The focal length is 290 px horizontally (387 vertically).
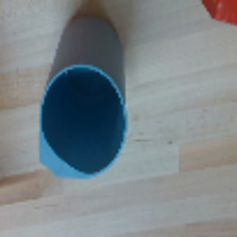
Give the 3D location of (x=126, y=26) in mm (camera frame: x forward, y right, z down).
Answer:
(301, 9, -72)

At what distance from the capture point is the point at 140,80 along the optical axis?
12.73 inches

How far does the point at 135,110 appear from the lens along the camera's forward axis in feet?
1.108

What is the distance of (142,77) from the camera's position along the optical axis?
32.3cm

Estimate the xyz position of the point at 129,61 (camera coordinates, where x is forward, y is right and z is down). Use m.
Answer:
(0.316, 0.012, -0.047)

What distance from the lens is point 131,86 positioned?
1.073 ft

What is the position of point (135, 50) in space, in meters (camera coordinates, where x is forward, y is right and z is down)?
(0.310, 0.019, -0.056)

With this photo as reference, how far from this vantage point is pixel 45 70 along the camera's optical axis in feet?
1.039

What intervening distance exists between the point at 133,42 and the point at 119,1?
0.036 m

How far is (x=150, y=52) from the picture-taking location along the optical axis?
311 millimetres

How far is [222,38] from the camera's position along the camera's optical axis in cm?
30.7

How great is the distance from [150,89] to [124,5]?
7.6 cm

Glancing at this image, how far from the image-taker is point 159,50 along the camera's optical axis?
1.019ft

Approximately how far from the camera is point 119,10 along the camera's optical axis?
0.294 meters
